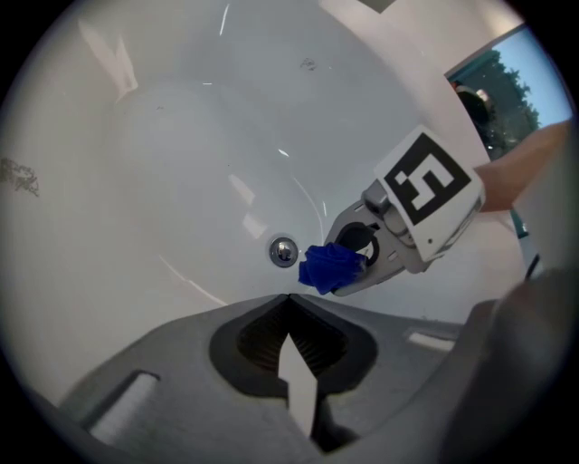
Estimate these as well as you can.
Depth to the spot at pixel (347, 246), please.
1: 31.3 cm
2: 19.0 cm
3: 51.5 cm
2
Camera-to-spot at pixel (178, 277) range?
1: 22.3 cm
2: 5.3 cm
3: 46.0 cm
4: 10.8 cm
1
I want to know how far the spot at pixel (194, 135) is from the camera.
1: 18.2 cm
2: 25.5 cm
2
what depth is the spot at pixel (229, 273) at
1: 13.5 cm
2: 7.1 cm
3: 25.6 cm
3
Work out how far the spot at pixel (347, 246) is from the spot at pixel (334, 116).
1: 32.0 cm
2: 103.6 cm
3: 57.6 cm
1
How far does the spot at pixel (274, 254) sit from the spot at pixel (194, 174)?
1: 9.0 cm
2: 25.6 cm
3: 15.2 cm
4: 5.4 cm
2
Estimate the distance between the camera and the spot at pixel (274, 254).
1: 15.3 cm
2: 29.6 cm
2
